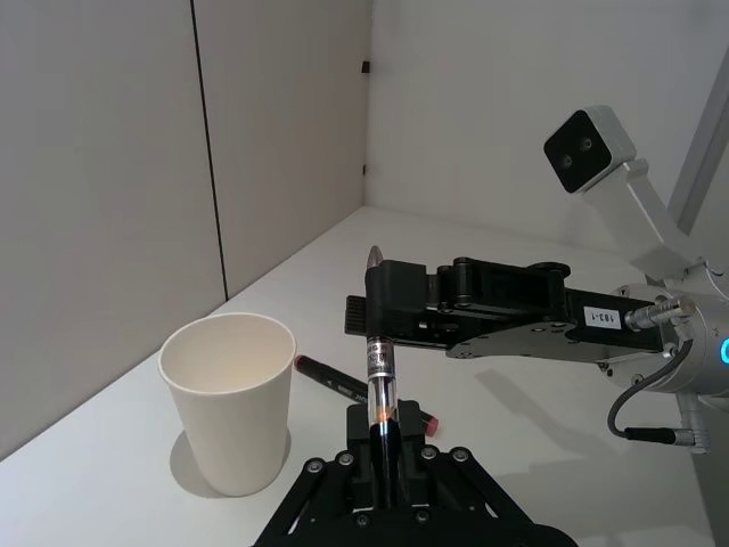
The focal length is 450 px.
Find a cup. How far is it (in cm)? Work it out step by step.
Position in the image: (226, 364)
Opposite edges: (213, 487), (231, 313)
Span in pixels = sqrt((231 - 213)**2 + (487 - 313)**2) = 175 px
Real span ~ 12.9 cm
Depth = focal length * real span / span in pixels = 450 * 12.9 / 175 = 33.2 cm
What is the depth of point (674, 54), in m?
0.625
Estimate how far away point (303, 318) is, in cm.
54.3
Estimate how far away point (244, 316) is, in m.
0.339
